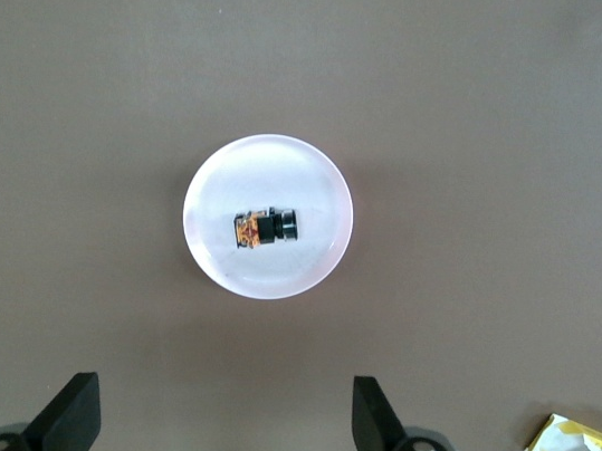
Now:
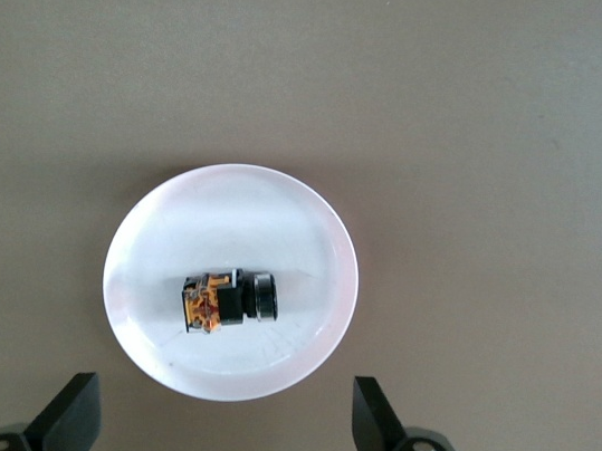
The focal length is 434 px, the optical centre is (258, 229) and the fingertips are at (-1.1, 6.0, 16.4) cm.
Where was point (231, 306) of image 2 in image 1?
[266, 230]
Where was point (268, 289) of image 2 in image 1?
[291, 219]
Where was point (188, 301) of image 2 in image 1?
[238, 227]
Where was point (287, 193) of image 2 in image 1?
[304, 155]
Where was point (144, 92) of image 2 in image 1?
[207, 90]
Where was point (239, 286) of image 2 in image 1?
[271, 216]
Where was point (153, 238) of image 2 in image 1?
[214, 187]
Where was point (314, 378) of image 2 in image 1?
[326, 287]
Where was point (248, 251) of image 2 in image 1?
[278, 196]
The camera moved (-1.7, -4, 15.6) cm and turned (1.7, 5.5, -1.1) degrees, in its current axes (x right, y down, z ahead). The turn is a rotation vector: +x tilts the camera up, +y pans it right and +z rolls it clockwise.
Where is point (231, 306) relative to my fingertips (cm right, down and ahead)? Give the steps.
In image 1: (266, 230)
Lens distortion: small
Corrected for the turn = (266, 230) rotated by (-1.7, -5.5, 1.1) degrees = (224, 243)
Shift in y = 243 - 306 = -63 px
Pixels from centre = 243 - 229 = 14 px
Depth = (focal length · move down - pixels from centre · move ahead) / shift = (434 · (-4) - 14 · 15.6) / (-63) = (-1736 - 218.4) / (-63) = -1954.4 / (-63) = 31.0 cm
Right of the camera = (x - centre x) · depth / focal length = (231 - 258) · 31.0 / 434 = -1.9 cm
Down from the camera = (y - centre y) · depth / focal length = (306 - 229) · 31.0 / 434 = 5.5 cm
From the fingertips = (right, down, depth) - fingertips = (-1.9, 5.5, 31.0) - (-1.1, 6.0, 16.4) = (-0.8, -0.5, 14.6) cm
Would the fingertips close on that exact spot? no
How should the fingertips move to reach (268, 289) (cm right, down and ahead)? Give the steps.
In image 1: (291, 219)
Lens distortion: small
Corrected for the turn = (291, 219) rotated by (-1.7, -5.5, 1.1) degrees = (249, 232)
Shift in y = 232 - 289 = -57 px
Pixels from centre = 232 - 229 = 3 px
Depth = (focal length · move down - pixels from centre · move ahead) / shift = (434 · (-4) - 3 · 15.6) / (-57) = (-1736 - 46.8) / (-57) = -1782.8 / (-57) = 31.3 cm
Right of the camera = (x - centre x) · depth / focal length = (268 - 258) · 31.3 / 434 = 0.7 cm
Down from the camera = (y - centre y) · depth / focal length = (289 - 229) · 31.3 / 434 = 4.3 cm
From the fingertips = (right, down, depth) - fingertips = (0.7, 4.3, 31.3) - (-1.1, 6.0, 16.4) = (1.8, -1.7, 14.9) cm
Would the fingertips close on that exact spot? no
